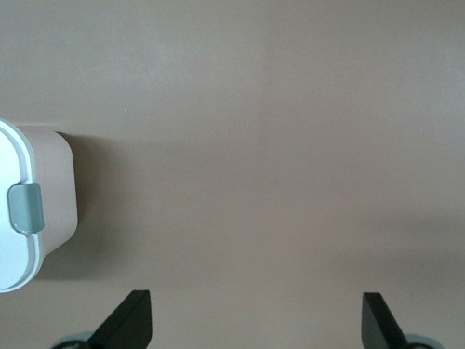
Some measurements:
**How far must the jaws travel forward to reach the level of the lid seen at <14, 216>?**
Close to 27.7 centimetres.

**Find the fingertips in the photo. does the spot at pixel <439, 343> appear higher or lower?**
In the photo, the spot at pixel <439, 343> appears lower than the fingertips.

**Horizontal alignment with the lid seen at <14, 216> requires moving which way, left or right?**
Left, as far as I can tell.

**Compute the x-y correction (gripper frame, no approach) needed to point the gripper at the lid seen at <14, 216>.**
Move 31.9 centimetres left and 2.8 centimetres down.

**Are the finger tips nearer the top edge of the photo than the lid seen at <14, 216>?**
No.

